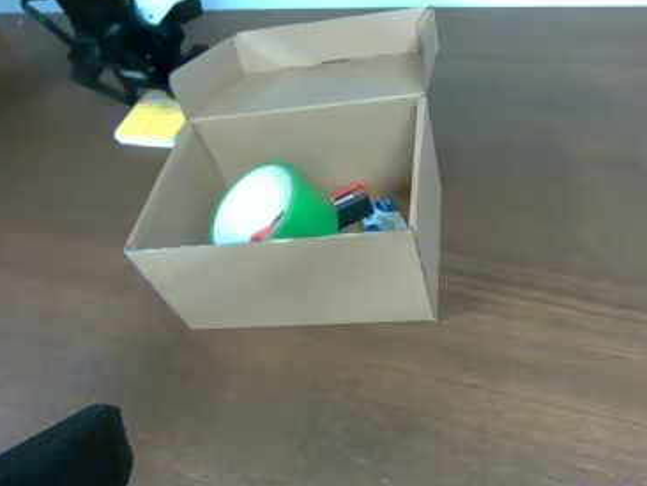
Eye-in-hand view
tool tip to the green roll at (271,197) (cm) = 34.2
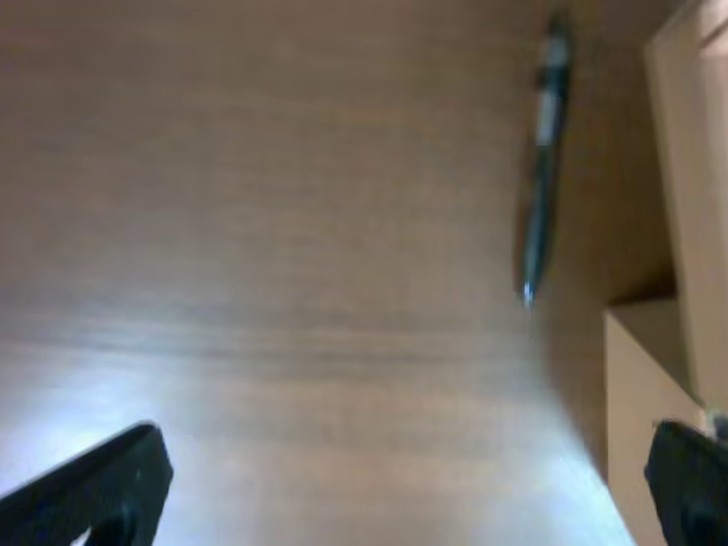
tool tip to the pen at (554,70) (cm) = 19.7
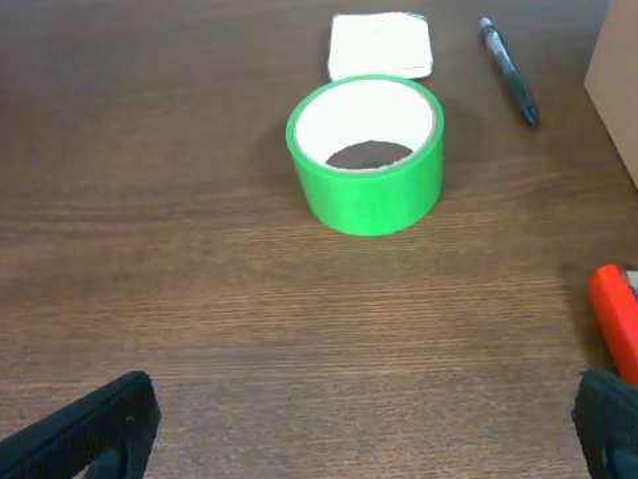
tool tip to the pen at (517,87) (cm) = 28.2
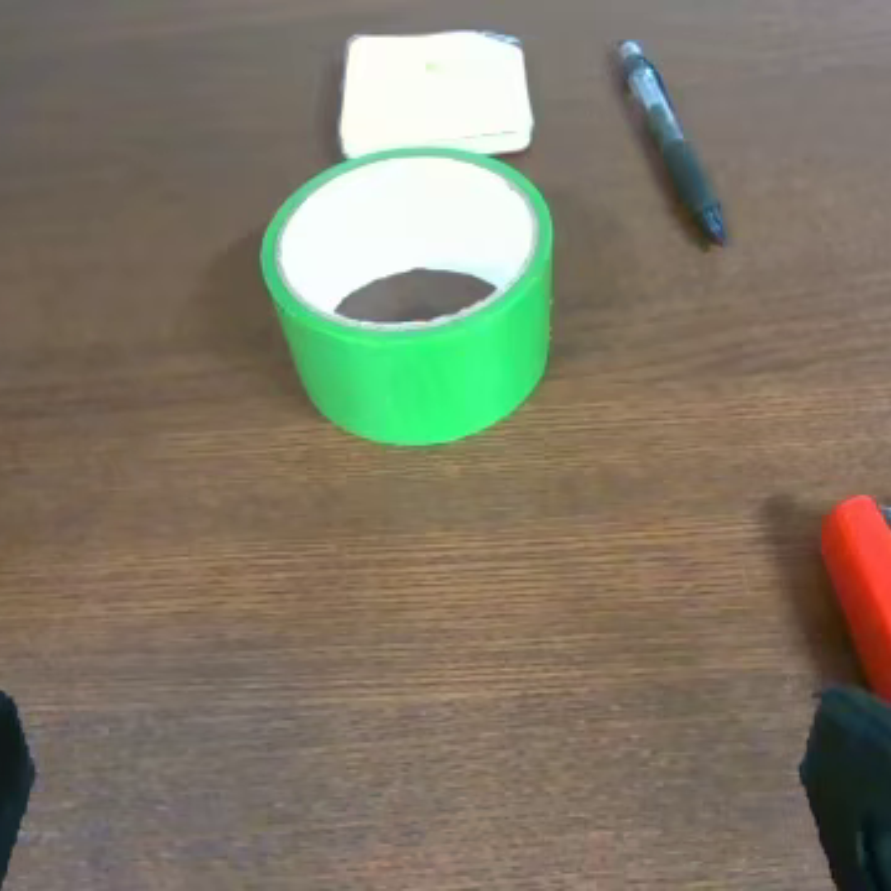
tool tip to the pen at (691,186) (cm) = 27.4
